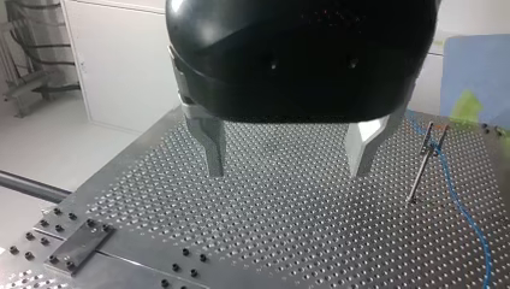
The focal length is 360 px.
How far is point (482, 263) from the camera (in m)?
0.587
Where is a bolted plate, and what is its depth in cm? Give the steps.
Pixel: (77, 247)
Edges: (57, 270), (103, 221)
Apparent size = √((103 − 57)² + (270 − 221)²) = 67 px
True size ≈ 10.0 cm
Depth = focal length × true size / apparent size = 360 × 10.0 / 67 = 53.7 cm
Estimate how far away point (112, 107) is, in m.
2.053
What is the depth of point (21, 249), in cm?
55.5
